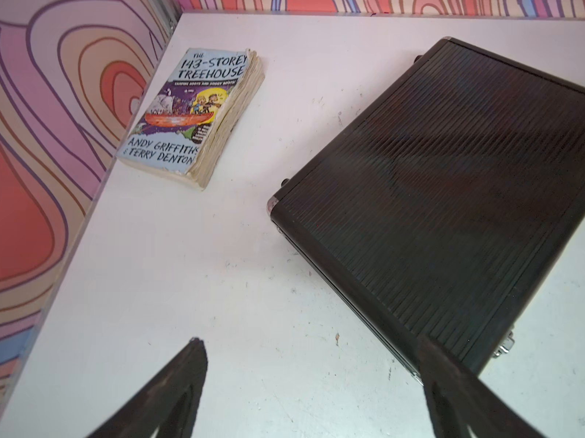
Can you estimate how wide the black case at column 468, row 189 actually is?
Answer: Looks like 21.0 cm.
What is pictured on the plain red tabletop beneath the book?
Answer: The surface beneath the book is white, not red.
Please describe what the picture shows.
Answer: A dark ridged case and a worn paperback book rest on a white surface bordered by colourful swirling patterns, with two dark gripper fingers at the lower edge.
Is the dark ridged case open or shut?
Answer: Shut
